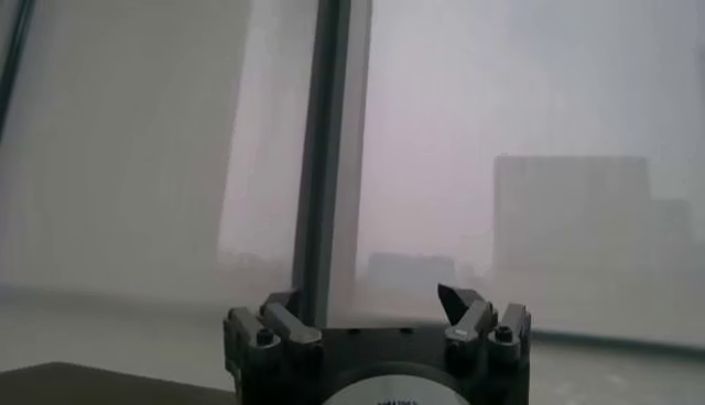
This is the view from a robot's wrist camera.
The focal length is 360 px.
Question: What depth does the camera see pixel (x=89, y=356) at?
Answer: 95.7 cm.

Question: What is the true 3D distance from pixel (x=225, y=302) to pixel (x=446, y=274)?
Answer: 57.0 cm.

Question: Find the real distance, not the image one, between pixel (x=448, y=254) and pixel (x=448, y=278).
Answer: 5.7 cm.

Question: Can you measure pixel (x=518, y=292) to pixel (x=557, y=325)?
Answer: 10.6 cm.

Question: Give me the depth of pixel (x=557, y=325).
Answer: 79.9 cm.

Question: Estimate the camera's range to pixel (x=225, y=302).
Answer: 94.6 cm.

